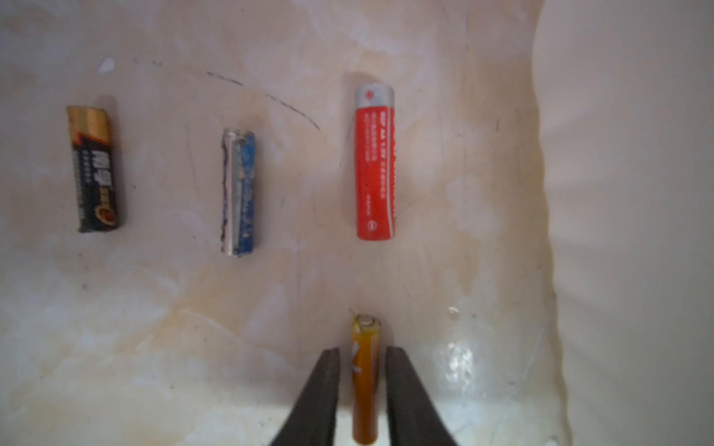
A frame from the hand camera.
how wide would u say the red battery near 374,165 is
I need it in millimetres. 13
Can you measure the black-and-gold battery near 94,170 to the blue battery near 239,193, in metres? 0.055
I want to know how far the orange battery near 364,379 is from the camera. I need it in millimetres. 93
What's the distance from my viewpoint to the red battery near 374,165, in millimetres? 82
